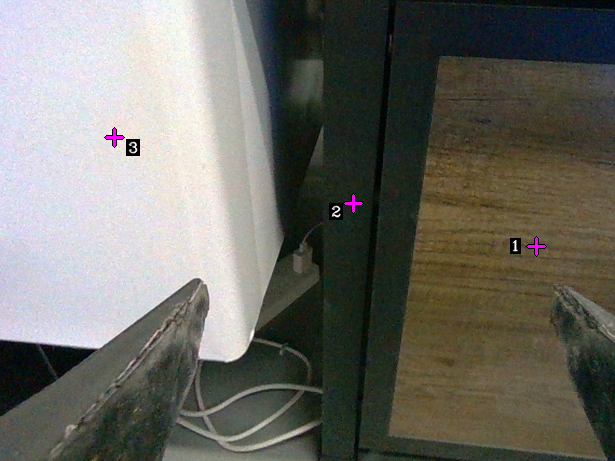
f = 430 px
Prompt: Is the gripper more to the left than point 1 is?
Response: yes

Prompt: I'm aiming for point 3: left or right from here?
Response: left

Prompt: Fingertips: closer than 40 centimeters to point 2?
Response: yes

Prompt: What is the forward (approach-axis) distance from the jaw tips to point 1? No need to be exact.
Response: 20 centimeters

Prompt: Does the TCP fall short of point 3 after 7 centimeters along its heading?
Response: yes

